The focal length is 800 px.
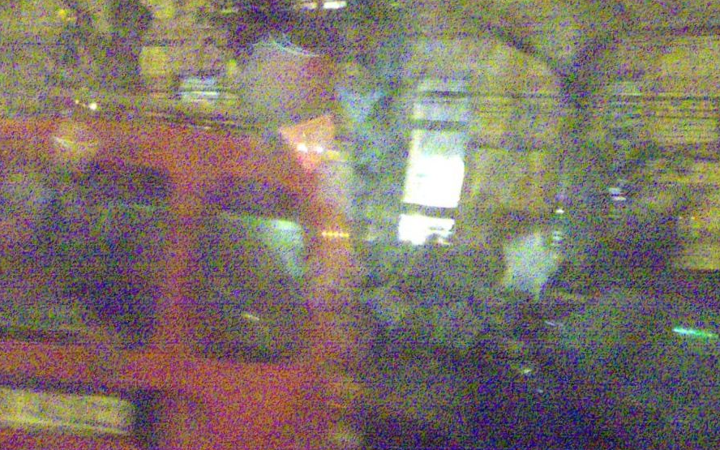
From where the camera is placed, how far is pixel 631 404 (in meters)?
2.66

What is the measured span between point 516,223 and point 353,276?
9299 millimetres

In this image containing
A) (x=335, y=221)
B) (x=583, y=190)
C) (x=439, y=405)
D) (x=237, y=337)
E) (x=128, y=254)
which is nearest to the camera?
(x=128, y=254)

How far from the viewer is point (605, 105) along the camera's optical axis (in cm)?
827

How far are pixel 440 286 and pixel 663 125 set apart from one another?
308cm

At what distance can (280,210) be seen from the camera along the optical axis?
2551mm

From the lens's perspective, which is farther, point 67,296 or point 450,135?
point 450,135

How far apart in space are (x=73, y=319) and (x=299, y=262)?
0.99 meters

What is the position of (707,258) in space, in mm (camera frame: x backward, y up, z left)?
(-10483, -415, -4371)

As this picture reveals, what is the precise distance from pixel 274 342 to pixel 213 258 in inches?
25.4

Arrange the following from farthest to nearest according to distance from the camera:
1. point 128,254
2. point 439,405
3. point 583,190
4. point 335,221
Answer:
point 583,190
point 439,405
point 335,221
point 128,254

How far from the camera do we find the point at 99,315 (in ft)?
9.22

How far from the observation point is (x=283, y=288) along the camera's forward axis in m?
2.65

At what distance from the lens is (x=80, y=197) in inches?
96.2

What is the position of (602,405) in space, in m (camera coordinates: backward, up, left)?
(-2.94, -0.62, -0.87)

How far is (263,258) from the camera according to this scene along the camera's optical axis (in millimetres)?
2524

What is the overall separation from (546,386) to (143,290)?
1.87 metres

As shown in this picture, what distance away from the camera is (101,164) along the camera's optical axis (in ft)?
8.14

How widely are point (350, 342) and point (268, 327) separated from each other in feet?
1.54

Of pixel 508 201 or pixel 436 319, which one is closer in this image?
pixel 436 319

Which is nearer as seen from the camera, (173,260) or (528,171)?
(173,260)

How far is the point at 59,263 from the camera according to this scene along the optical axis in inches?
104

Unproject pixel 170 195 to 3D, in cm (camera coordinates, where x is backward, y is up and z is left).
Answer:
(-247, 9, 59)
